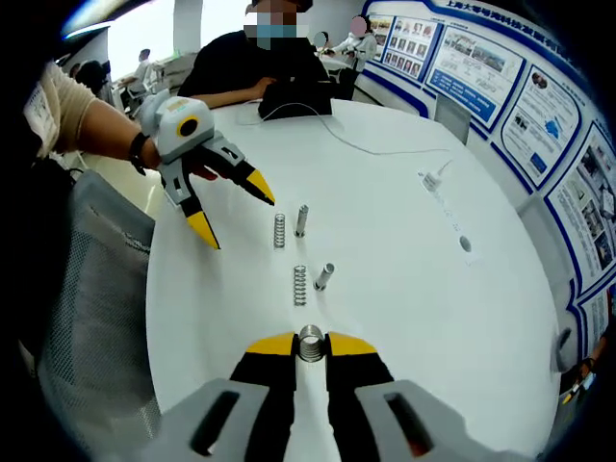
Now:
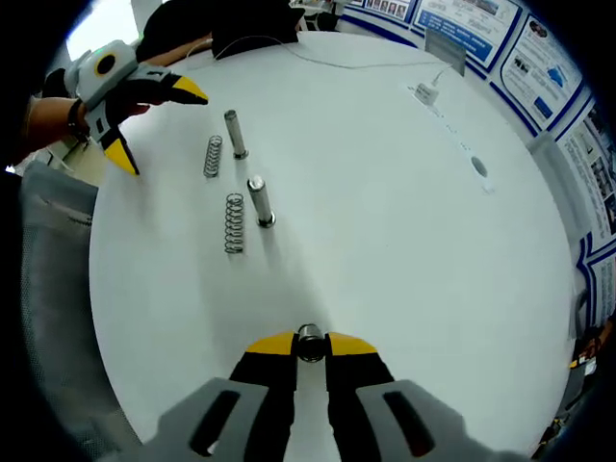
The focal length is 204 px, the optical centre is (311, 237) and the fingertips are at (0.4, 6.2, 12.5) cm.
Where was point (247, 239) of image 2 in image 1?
[307, 297]
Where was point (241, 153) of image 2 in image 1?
[300, 232]
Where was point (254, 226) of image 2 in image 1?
[312, 288]
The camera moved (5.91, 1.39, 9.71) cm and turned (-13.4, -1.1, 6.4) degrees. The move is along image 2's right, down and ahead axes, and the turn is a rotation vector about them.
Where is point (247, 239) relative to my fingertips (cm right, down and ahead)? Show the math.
Match in image 1: (307, 297)
Lens distortion: small
Corrected for the turn = (307, 297) rotated by (13.4, 1.1, -6.4) degrees = (315, 248)
Disparity in x = 315 - 247 = 68 px
Pixels from centre = 315 - 311 = 4 px
Depth = (focal length · move right - pixels from centre · move ahead) / disparity = (204 · 5.91 - 4 · 9.71) / 68 = (1205.64 - 38.84) / 68 = 1166.8 / 68 = 17.2 cm
Right of the camera ≈ -5.6 cm
Down from the camera ≈ 0.2 cm
Offset = (right, down, depth) - fingertips = (-5.6, 0.2, 17.2) - (0.4, 6.2, 12.5) = (-6.0, -6.0, 4.7) cm
Would closing now pinch that exact spot? no
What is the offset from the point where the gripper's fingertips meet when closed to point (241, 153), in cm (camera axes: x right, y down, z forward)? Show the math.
Match in image 1: (300, 232)
Lens distortion: too large to triangulate
Depth ≈ 18.9 cm
Right of the camera ≈ -7.3 cm
Down from the camera ≈ -8.7 cm
Offset = (right, down, depth) - fingertips = (-7.3, -8.7, 18.9) - (0.4, 6.2, 12.5) = (-7.7, -14.9, 6.4) cm
Would closing now pinch that exact spot? no
